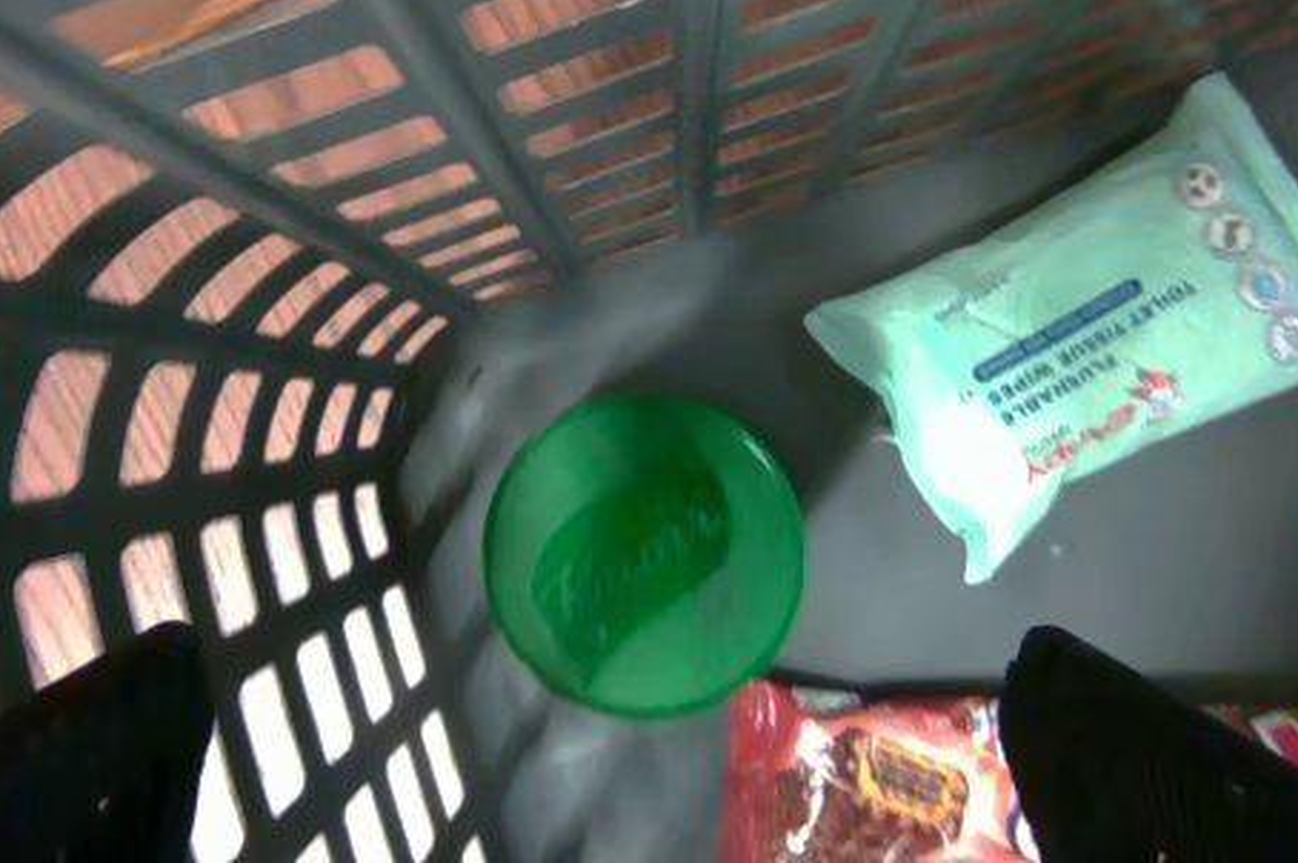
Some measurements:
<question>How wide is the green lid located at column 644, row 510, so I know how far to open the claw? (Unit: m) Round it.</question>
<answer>0.06 m.</answer>
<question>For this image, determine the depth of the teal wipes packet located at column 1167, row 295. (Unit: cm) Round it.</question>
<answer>24 cm.</answer>
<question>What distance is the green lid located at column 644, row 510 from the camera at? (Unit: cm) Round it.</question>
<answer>18 cm.</answer>
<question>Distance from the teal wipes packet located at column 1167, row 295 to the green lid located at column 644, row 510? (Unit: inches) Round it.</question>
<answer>6 in.</answer>
